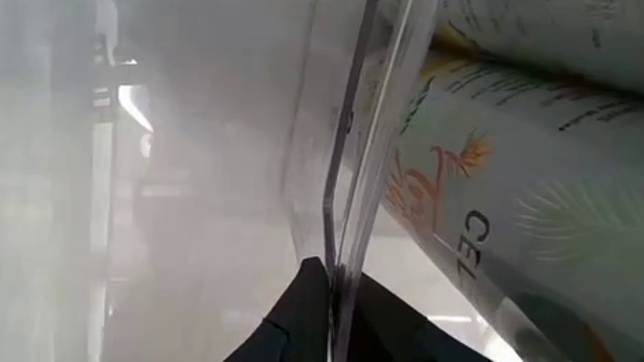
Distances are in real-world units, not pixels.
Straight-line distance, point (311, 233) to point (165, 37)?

Looks like 10.7 centimeters.

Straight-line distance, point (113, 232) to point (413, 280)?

Looks like 15.5 centimeters.

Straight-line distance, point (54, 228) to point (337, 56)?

Looks like 13.5 centimeters.

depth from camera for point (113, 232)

I'd say 18.3 centimeters.

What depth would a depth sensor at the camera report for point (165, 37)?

Roughly 16.0 centimeters.

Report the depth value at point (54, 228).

Estimated at 17.4 centimeters.

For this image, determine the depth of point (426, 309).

Looks like 25.7 centimeters.

